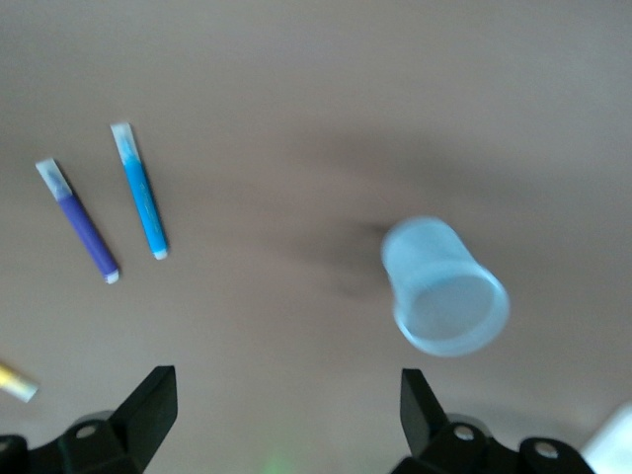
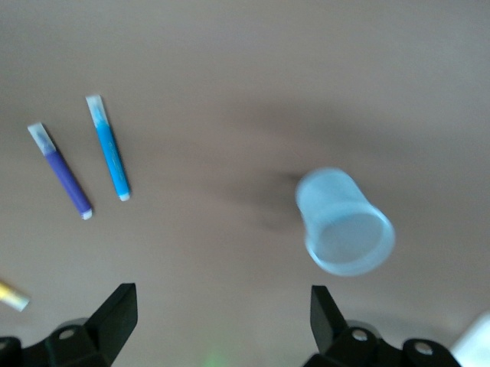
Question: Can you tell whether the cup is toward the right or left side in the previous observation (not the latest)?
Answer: right

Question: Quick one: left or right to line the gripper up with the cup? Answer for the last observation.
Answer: right

